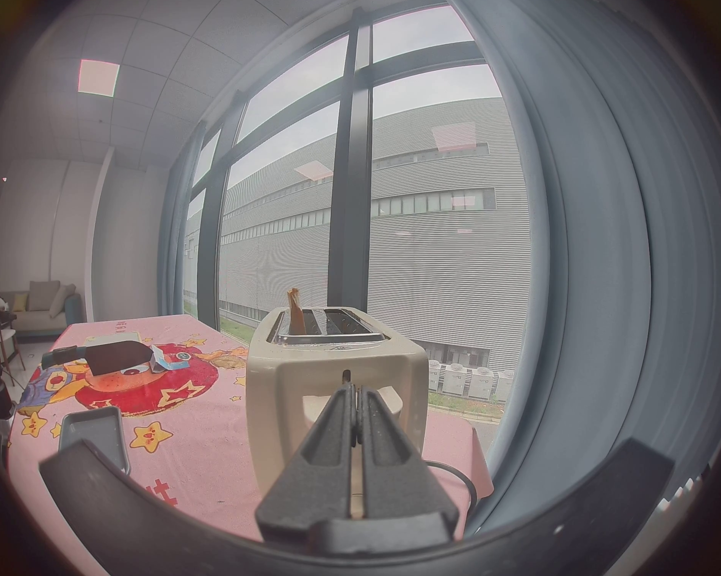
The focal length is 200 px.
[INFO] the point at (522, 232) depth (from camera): 45 centimetres.
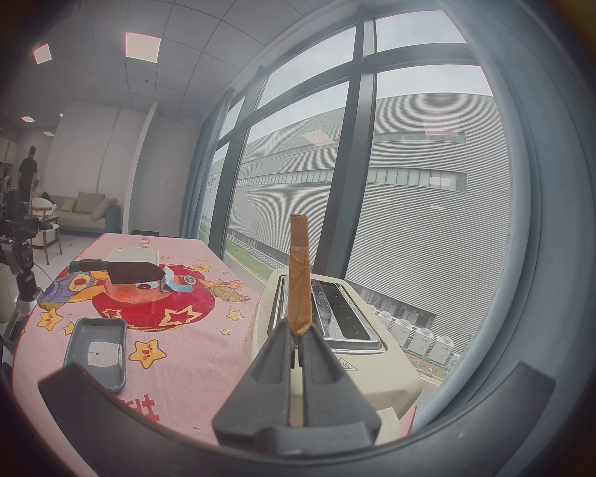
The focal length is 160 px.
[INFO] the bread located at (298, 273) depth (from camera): 9 centimetres.
